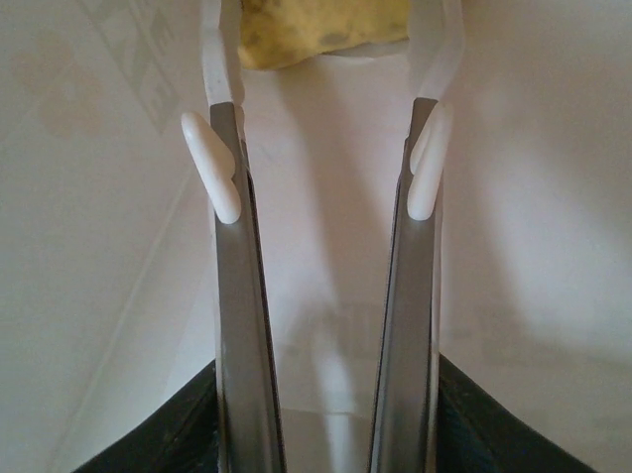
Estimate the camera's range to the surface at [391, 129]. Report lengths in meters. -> 0.187
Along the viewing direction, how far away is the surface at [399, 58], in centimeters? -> 19.5
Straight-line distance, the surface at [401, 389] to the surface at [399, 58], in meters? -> 0.174
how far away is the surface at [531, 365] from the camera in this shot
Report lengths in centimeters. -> 14.8
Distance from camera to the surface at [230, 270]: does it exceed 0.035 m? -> yes
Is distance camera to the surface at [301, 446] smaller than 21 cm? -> yes
